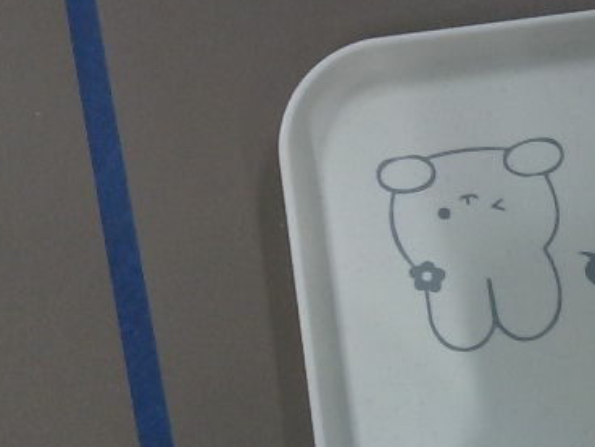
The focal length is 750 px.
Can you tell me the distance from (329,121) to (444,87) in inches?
1.53

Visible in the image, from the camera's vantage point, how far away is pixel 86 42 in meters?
0.254

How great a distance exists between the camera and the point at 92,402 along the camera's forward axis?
233mm

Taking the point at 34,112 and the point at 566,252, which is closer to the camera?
the point at 566,252

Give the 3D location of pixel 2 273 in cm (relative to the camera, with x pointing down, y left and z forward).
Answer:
(1.6, 9.1, 24.2)

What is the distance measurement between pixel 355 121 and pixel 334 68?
0.018 meters

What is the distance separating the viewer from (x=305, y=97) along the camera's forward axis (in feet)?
0.767

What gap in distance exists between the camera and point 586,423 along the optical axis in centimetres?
22.0

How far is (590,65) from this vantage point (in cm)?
23.9

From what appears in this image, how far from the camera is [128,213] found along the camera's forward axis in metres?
0.242

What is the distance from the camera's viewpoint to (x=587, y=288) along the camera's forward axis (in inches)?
8.92

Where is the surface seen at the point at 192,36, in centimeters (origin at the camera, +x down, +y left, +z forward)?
(-6.2, 3.4, 25.1)

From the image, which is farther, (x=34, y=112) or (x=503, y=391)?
(x=34, y=112)

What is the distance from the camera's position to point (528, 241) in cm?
23.0

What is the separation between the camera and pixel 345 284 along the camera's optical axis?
0.232 meters

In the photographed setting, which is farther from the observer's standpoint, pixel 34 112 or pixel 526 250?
pixel 34 112

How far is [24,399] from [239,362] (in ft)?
0.215

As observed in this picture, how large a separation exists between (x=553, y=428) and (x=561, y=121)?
96 mm

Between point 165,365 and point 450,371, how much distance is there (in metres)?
0.087

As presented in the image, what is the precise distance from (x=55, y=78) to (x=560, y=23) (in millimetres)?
163

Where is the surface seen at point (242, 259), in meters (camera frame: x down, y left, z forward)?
(0.011, 0.017, 0.237)
